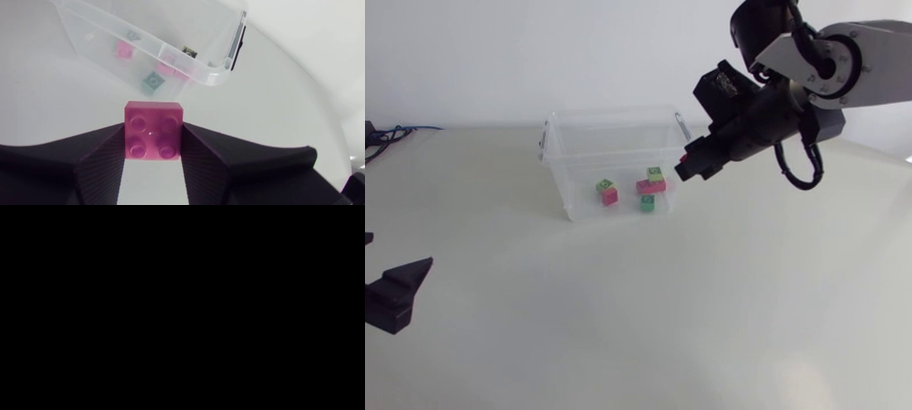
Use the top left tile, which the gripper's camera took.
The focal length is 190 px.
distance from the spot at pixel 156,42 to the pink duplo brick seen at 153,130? ~11.0 cm
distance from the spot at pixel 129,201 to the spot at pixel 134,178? ~4.0 cm
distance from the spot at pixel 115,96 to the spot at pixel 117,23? ~17.4 cm
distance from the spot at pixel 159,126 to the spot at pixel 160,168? ~22.7 cm
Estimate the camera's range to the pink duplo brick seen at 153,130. The pink duplo brick seen at 153,130 sits about 9.7 cm away.
